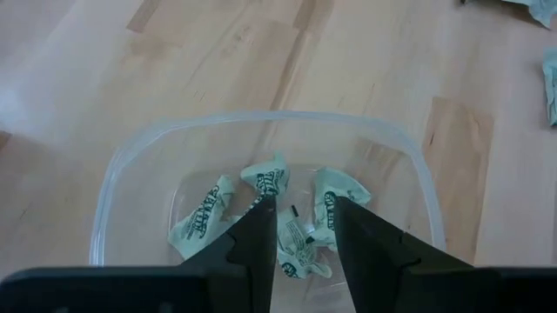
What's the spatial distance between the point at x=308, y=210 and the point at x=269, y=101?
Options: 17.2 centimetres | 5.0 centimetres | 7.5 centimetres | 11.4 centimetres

7.5 centimetres

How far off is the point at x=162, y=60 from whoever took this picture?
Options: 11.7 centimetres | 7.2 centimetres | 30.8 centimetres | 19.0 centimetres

19.0 centimetres

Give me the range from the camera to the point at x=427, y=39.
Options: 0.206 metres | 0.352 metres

0.206 metres

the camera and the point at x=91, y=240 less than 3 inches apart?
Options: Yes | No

No

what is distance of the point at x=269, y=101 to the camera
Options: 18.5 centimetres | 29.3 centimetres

18.5 centimetres

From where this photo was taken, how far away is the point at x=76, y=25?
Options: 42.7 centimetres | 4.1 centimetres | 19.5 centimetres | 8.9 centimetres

19.5 centimetres

